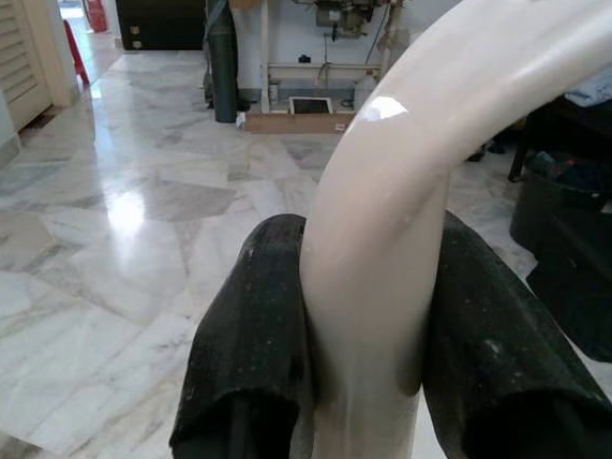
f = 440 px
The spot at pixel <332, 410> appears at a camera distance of 7 centimetres.
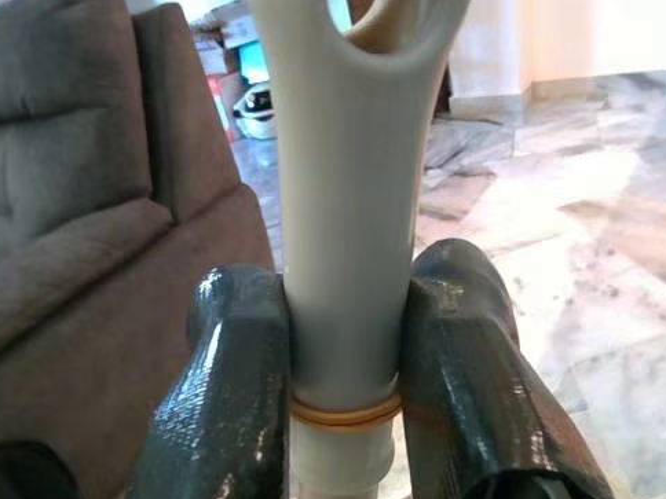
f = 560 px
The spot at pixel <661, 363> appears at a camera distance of 105 centimetres.
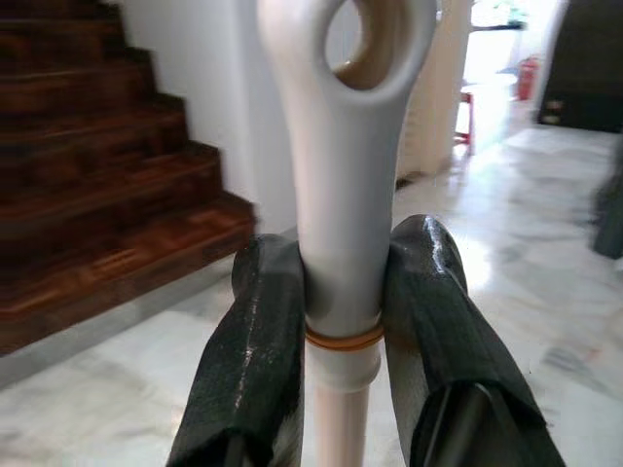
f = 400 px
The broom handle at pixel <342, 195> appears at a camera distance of 7 centimetres.
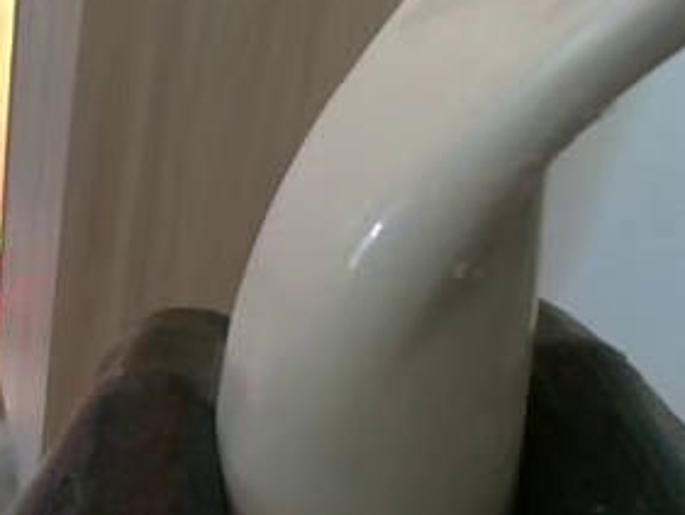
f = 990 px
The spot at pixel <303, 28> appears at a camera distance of 85 centimetres.
